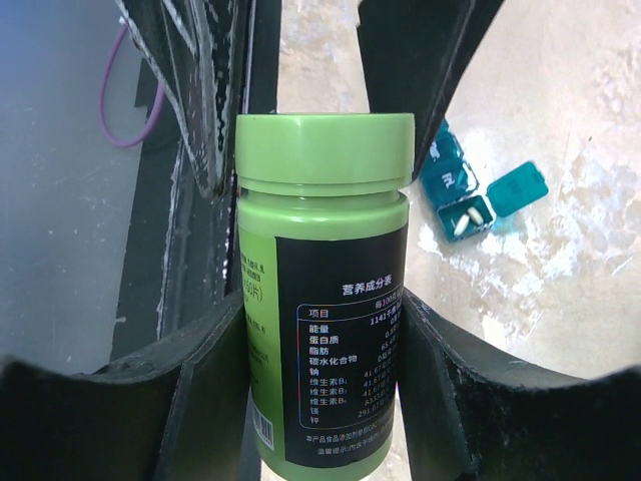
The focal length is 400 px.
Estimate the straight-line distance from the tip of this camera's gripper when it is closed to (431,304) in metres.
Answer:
0.185

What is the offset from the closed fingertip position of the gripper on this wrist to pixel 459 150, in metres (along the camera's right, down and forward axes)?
(0.106, -0.094, 0.164)

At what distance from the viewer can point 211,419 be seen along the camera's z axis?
0.291ft

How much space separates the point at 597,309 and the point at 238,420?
0.911 ft

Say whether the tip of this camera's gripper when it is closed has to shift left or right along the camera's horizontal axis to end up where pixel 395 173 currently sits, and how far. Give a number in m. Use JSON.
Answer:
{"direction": "right", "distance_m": 0.018}

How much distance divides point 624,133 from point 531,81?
0.085 m

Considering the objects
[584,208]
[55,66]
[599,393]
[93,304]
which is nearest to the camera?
[599,393]

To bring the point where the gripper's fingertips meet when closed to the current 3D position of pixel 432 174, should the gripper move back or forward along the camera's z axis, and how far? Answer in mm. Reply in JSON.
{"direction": "forward", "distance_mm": 166}

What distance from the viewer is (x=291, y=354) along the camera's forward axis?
105 mm

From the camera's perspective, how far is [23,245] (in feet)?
1.387

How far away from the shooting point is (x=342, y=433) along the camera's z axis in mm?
114

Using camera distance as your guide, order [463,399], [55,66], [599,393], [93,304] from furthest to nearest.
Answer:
1. [55,66]
2. [93,304]
3. [463,399]
4. [599,393]

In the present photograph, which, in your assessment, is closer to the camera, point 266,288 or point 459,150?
point 266,288

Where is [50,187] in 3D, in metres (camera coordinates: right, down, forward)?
(-0.311, -0.066, 0.435)

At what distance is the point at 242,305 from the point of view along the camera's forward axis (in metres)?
0.119

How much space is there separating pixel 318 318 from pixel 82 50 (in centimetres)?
55.4

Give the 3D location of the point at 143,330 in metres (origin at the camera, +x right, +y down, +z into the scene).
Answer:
(-0.170, 0.077, 0.361)

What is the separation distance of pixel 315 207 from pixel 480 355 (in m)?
0.048

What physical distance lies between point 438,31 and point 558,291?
242mm

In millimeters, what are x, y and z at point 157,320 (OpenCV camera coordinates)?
(-157, 67, 360)

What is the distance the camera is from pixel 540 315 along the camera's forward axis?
291mm

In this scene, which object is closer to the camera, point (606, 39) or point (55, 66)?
point (606, 39)

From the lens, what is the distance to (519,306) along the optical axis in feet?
0.971

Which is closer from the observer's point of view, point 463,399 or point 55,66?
point 463,399

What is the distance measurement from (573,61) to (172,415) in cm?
40.4

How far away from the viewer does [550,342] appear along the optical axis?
285 millimetres

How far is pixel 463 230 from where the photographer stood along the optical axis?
0.309 m
